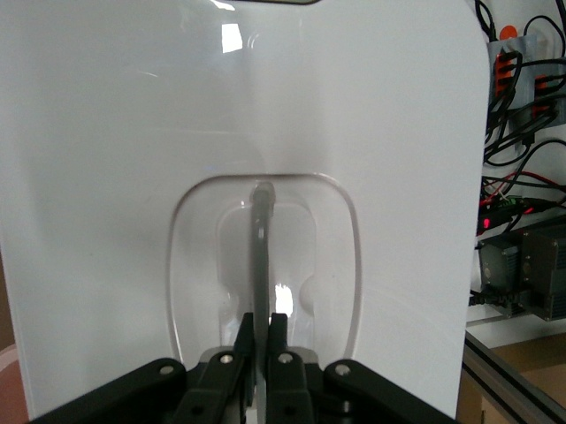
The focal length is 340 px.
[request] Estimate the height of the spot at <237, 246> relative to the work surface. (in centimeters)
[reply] 0.0 centimetres
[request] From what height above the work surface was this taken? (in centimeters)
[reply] 15.2 centimetres
